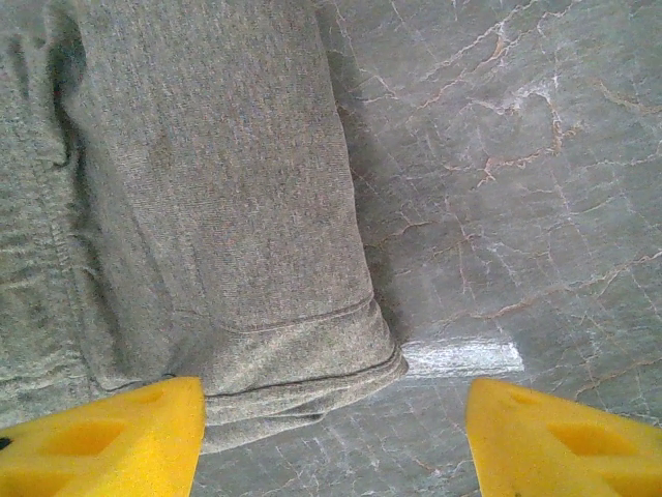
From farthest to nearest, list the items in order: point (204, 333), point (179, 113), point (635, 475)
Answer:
point (204, 333), point (179, 113), point (635, 475)

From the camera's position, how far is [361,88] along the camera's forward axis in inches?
7.44

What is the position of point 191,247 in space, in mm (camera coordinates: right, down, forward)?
(-53, 1, 150)

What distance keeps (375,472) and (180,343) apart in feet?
0.474

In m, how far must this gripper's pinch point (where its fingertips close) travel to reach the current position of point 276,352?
0.071

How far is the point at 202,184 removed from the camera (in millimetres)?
143

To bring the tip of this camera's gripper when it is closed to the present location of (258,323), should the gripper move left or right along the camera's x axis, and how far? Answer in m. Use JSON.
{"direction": "left", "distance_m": 0.030}

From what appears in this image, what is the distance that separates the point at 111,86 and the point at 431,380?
0.196 meters

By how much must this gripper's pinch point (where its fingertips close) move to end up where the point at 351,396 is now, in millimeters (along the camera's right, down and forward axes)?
(7, 34, 91)

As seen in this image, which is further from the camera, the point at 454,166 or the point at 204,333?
the point at 454,166

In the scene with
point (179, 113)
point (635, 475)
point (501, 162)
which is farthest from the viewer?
point (501, 162)

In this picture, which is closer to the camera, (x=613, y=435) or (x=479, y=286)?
(x=613, y=435)

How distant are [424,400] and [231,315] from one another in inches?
4.87

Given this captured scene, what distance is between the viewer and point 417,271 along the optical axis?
20.4cm

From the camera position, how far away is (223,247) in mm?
148

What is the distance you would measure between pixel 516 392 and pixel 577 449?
14 millimetres

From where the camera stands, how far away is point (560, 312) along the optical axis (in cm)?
19.3

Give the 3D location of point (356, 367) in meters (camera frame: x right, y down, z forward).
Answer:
(0.009, 0.053, 0.175)

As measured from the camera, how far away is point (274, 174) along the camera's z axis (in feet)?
0.479

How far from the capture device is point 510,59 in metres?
0.173

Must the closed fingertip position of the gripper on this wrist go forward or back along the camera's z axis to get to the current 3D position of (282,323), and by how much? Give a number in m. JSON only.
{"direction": "forward", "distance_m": 0.063}

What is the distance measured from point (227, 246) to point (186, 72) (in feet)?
0.198

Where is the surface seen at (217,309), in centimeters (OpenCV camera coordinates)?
(-4.5, 2.5, 15.5)

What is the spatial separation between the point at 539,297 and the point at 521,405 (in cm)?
13.3

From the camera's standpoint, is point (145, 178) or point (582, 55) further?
point (582, 55)

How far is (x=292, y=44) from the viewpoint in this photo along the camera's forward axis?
0.457 ft

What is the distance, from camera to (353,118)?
19.3cm
